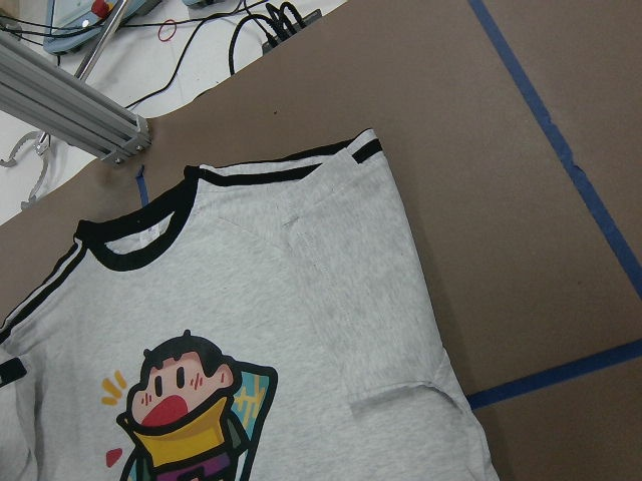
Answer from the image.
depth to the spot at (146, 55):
787 millimeters
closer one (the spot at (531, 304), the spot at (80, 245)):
The spot at (531, 304)
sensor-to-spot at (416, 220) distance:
390 millimeters
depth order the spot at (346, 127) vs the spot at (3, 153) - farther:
The spot at (3, 153)
